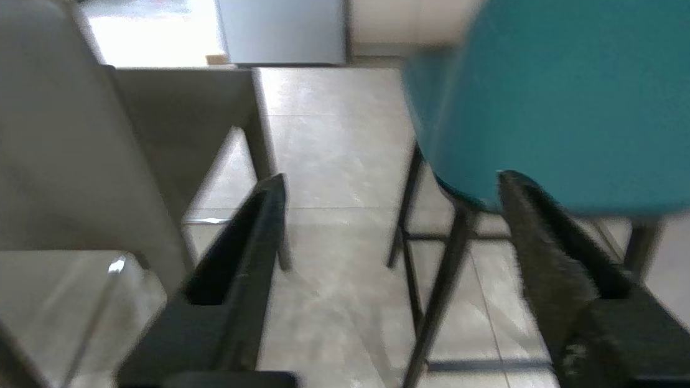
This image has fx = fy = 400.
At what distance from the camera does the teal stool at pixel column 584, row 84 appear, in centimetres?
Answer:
32.7 centimetres.
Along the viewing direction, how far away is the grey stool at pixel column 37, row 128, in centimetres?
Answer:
33.8 centimetres.
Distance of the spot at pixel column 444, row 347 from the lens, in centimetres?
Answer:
89.9 centimetres.
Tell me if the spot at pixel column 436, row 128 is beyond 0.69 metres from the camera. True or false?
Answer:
False.
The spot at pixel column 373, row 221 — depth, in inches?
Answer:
48.2 inches.
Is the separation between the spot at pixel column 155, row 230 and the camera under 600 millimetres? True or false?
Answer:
True.
